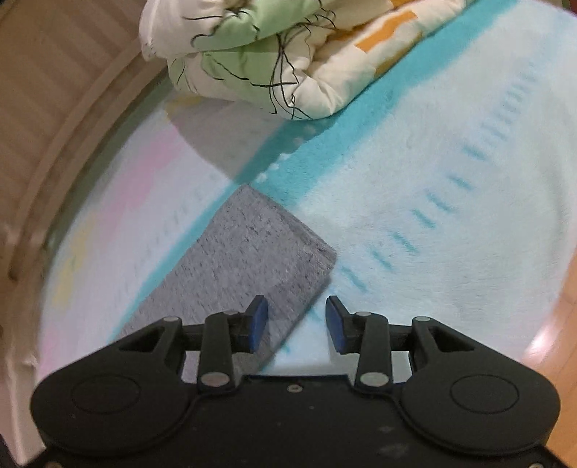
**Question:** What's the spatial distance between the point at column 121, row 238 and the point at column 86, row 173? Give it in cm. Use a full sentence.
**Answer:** Between the point at column 121, row 238 and the point at column 86, row 173, the distance is 94.6 centimetres.

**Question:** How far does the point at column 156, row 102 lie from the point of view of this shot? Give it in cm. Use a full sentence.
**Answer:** The point at column 156, row 102 lies at roughly 79.9 centimetres from the camera.

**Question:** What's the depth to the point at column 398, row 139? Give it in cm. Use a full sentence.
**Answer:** The estimated depth of the point at column 398, row 139 from the camera is 16.8 centimetres.

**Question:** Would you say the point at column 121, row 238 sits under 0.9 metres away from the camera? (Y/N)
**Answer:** Y

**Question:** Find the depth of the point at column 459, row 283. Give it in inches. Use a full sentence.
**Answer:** The depth of the point at column 459, row 283 is 4.5 inches.

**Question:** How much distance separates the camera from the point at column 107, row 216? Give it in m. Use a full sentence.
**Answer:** In camera coordinates, the point at column 107, row 216 has a depth of 0.475 metres.

